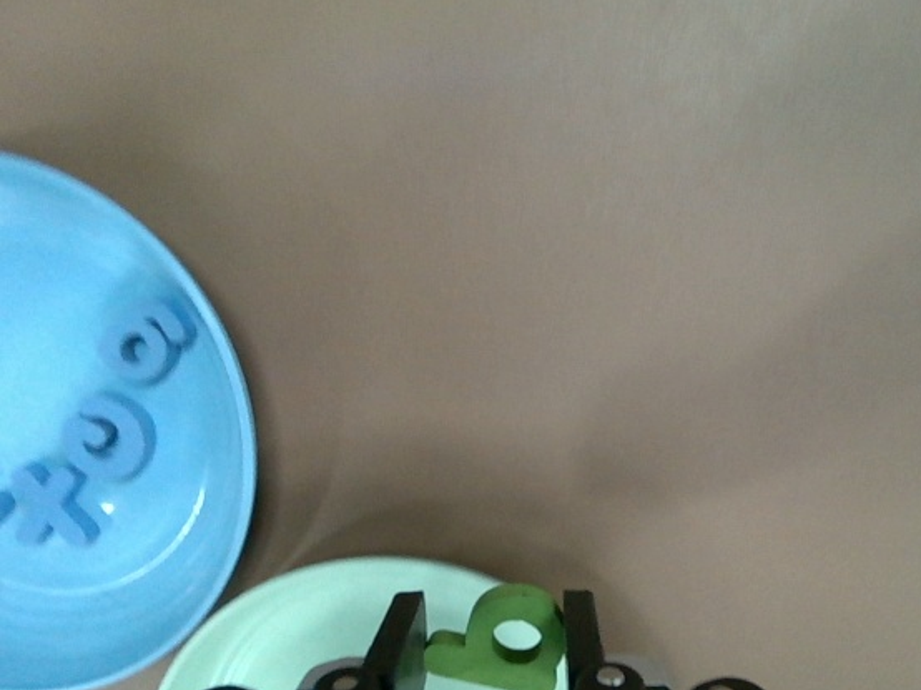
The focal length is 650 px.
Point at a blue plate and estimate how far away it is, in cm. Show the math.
Location: (127, 439)
Edge pixels: (128, 215), (128, 674)
Apparent size = 674 - 215 = 459 px
Actual size: about 16.7 cm
Distance = focal length * actual size / apparent size = 650 * 16.7 / 459 = 23.6 cm
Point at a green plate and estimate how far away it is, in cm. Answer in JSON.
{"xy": [311, 617], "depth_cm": 25.3}
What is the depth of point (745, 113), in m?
0.219
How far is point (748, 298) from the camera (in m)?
0.229
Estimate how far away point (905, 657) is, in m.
0.247
